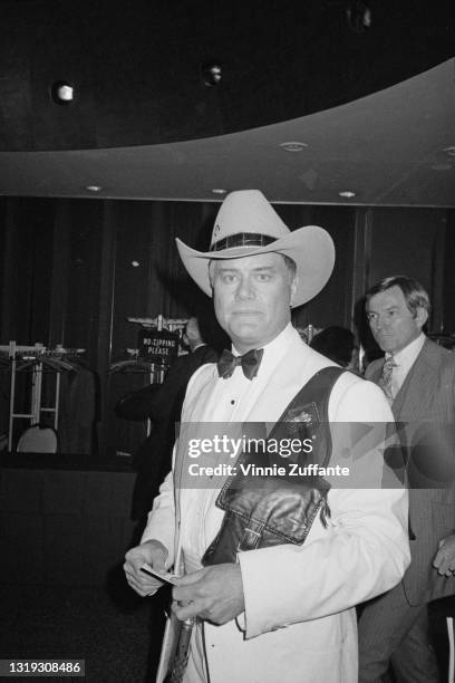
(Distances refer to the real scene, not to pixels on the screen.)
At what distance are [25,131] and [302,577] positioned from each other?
15.1 ft

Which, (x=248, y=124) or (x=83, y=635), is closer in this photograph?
(x=83, y=635)

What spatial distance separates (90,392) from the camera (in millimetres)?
6219

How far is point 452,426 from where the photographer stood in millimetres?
2262

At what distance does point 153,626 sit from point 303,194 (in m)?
4.90

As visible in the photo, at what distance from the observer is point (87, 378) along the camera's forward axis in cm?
622

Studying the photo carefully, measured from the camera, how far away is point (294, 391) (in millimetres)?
1365

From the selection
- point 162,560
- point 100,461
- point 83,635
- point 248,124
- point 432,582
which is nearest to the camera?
point 162,560

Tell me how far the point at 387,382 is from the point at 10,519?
2.37 metres

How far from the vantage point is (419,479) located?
2223 millimetres

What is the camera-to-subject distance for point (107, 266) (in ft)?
23.6

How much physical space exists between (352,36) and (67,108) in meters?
2.18

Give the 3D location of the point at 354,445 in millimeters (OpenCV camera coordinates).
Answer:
(269, 221, 1229)

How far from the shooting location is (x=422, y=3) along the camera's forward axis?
2973mm

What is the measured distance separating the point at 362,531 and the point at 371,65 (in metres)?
3.24

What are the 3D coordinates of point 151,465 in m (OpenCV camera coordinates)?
(-0.41, 0.67, 3.10)

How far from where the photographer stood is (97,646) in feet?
9.91

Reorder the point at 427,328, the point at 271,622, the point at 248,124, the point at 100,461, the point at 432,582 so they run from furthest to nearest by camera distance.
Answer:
the point at 427,328, the point at 248,124, the point at 100,461, the point at 432,582, the point at 271,622

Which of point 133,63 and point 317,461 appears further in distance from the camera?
point 133,63

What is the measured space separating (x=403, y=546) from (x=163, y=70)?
3.65 m

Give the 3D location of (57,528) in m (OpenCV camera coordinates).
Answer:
(-1.02, 1.12, 3.48)

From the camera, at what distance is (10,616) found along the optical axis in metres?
3.29

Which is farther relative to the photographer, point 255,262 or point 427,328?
point 427,328
